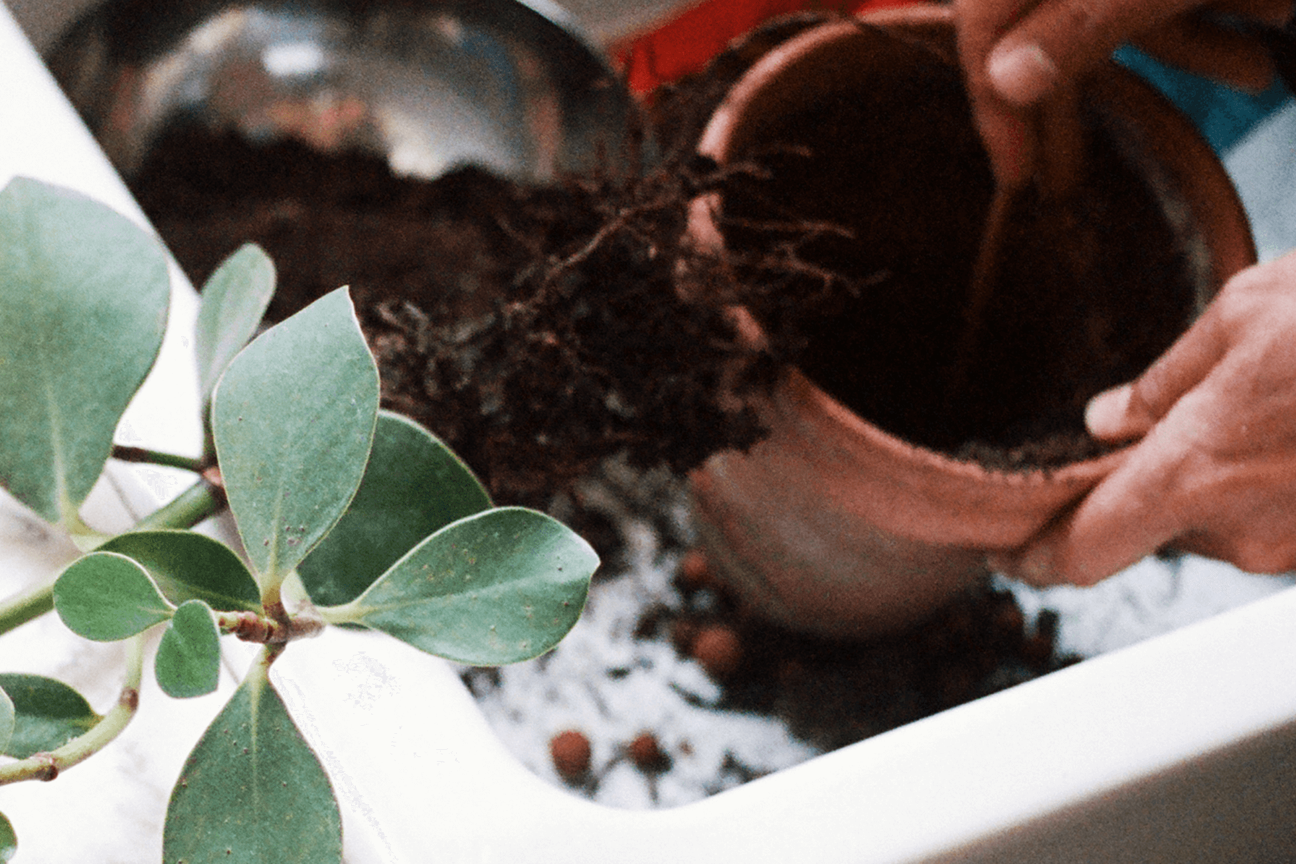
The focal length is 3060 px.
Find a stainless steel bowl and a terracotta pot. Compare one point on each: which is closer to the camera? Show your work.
Stainless steel bowl: pixel (348, 62), depth ≈ 103.2 cm
Terracotta pot: pixel (858, 476), depth ≈ 85.0 cm
Depths: 85.0 < 103.2
Answer: terracotta pot
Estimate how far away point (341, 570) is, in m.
0.69
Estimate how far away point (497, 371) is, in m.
0.84
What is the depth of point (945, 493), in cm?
84.5
